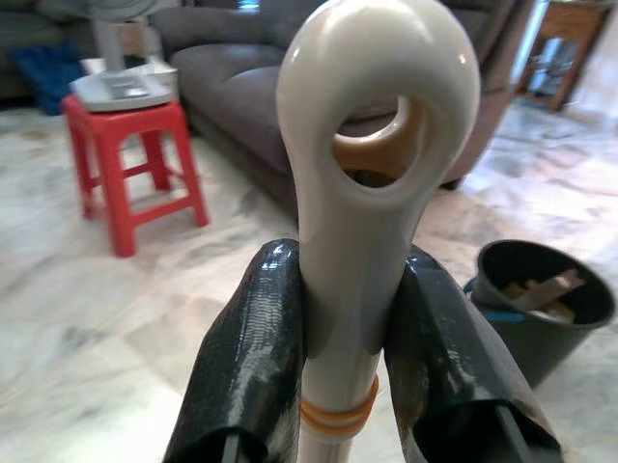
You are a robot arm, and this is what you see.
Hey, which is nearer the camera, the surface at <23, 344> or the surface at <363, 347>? The surface at <363, 347>.
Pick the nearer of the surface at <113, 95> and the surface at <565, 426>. The nearer one is the surface at <565, 426>.
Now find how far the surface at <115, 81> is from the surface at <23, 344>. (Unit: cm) That's roughly 71.7 centimetres.
